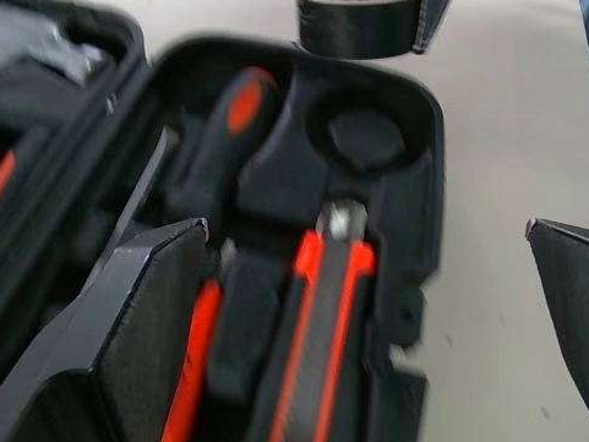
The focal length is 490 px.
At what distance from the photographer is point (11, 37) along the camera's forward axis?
24.7 cm

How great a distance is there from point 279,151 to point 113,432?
0.517ft

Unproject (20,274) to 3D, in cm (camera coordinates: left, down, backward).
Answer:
(9.4, 1.8, -17.4)

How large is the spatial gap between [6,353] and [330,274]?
0.111 metres

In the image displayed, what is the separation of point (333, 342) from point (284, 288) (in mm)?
27

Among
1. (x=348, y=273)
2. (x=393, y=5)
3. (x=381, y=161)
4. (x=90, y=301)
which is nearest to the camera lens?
(x=90, y=301)

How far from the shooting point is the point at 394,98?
9.16 inches

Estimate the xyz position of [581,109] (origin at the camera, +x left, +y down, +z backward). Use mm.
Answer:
(-163, -64, -264)

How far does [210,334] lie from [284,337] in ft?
0.085

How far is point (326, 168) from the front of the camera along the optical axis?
20.9cm

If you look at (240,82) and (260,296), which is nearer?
(260,296)

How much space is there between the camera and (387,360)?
16.0cm

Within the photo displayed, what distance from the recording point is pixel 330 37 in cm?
16.0

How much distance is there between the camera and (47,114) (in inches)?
8.59

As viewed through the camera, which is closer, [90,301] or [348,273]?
[90,301]

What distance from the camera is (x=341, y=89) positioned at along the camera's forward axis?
0.773ft

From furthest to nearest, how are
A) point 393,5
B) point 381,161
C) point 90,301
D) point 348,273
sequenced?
point 381,161 → point 348,273 → point 393,5 → point 90,301

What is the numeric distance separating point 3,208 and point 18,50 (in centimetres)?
9.8

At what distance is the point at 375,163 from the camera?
0.217 metres

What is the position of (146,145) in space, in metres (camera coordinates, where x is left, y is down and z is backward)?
(0.065, -0.034, -0.219)

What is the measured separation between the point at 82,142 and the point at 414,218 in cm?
14.0

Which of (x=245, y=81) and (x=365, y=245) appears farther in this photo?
(x=245, y=81)

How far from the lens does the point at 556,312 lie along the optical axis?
0.090m
